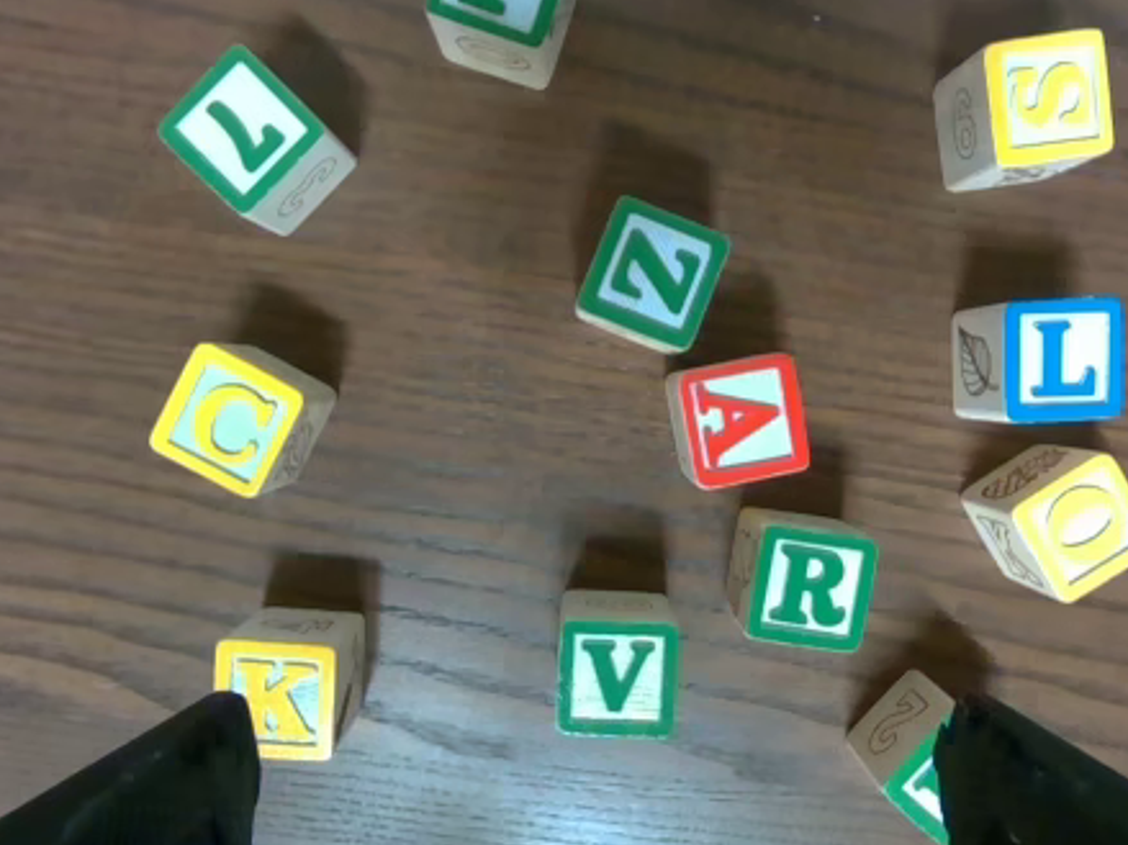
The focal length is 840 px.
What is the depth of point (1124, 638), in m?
0.244
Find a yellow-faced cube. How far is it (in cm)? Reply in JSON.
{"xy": [1057, 512], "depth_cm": 21.0}
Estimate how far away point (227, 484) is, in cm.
20.4
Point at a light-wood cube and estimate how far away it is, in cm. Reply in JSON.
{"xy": [291, 656], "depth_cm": 20.8}
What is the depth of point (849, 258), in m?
0.233
